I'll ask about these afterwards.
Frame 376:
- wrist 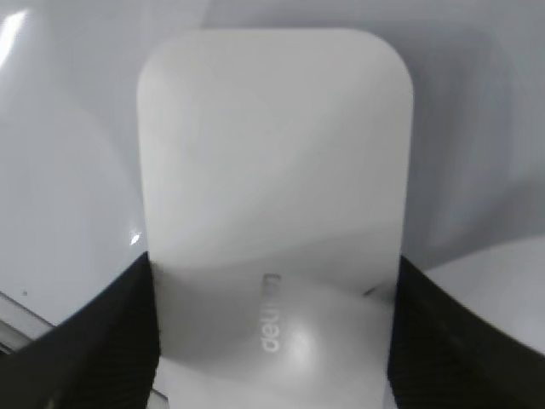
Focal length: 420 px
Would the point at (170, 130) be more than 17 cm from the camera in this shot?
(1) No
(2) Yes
1

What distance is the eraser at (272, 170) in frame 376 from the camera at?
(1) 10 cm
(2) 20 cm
1

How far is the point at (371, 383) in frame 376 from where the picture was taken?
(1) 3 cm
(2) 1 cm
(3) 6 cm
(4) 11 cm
4

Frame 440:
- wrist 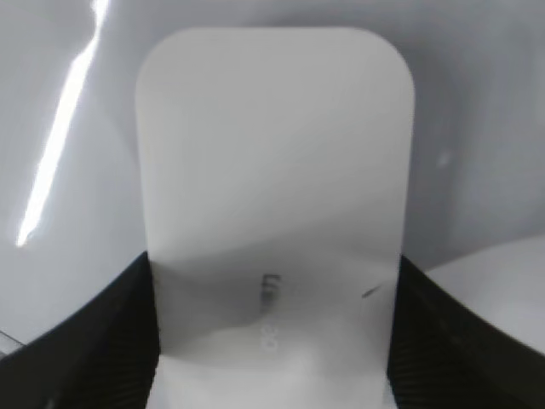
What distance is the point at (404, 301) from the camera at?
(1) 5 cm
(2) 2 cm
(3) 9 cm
3

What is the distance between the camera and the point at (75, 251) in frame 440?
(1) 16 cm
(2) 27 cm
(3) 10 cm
1

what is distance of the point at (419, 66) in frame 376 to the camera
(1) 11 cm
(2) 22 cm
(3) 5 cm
1

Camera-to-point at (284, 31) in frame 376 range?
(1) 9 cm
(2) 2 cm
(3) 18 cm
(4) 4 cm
1

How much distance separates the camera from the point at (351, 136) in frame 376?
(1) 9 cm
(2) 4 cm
1

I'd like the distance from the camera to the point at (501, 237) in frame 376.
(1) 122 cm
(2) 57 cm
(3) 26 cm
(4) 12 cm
4

